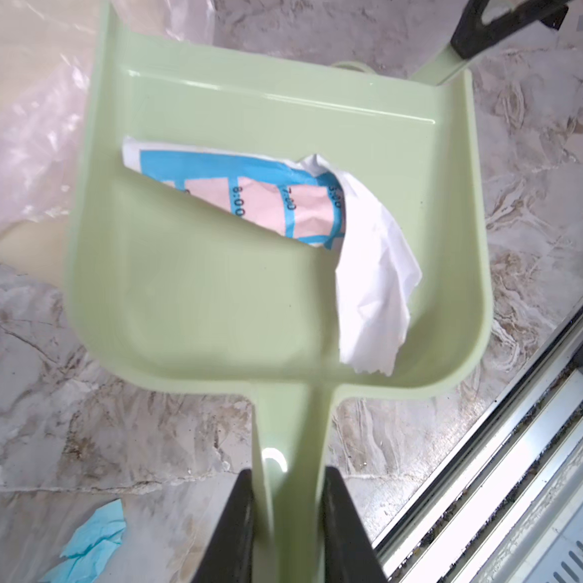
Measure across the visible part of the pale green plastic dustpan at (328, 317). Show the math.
True size ≈ 11.1 cm
Edges: (67, 272), (484, 345)
Apparent size = √((484 - 67)² + (345 - 272)²) = 423 px
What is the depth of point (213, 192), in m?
0.110
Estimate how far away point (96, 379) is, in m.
0.354
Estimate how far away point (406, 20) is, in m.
0.482
